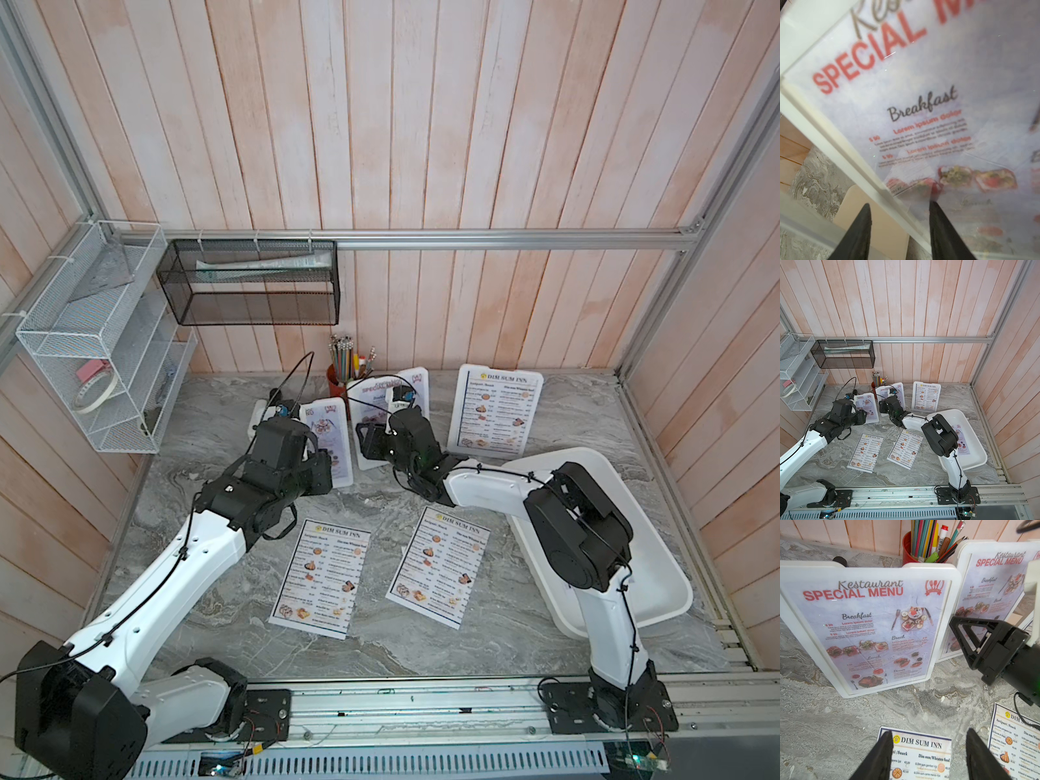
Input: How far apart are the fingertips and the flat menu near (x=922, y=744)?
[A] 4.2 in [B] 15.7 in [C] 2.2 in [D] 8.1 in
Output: D
